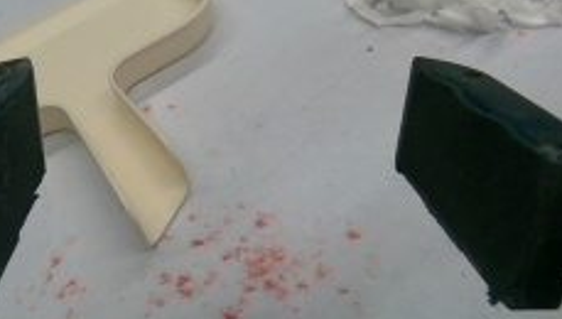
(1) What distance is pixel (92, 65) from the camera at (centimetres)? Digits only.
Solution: 26.6
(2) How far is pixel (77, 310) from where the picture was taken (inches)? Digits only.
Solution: 7.2
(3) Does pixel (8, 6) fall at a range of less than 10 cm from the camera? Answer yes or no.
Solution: no
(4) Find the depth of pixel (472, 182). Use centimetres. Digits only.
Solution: 9.6
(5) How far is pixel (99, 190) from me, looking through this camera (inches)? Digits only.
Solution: 8.5
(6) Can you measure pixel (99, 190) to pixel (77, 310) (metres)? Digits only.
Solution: 0.052
